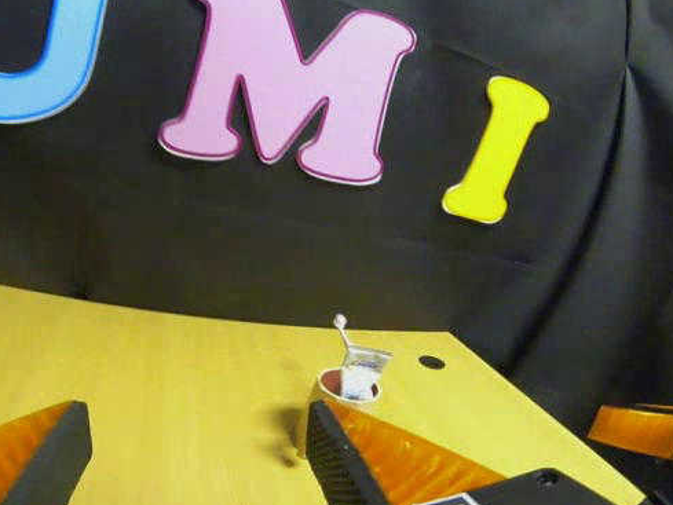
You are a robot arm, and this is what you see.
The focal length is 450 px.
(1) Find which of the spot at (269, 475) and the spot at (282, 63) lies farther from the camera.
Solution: The spot at (282, 63) is further.
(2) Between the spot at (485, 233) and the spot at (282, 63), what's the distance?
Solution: Estimated: 50.4 centimetres.
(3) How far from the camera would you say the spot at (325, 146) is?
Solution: I'd estimate 63.7 centimetres.
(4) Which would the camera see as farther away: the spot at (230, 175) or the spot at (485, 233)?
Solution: The spot at (485, 233) is the more distant one.
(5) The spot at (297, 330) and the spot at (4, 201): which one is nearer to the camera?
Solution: The spot at (4, 201) is nearer.
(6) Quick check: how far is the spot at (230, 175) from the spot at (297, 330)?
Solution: About 34.6 centimetres.
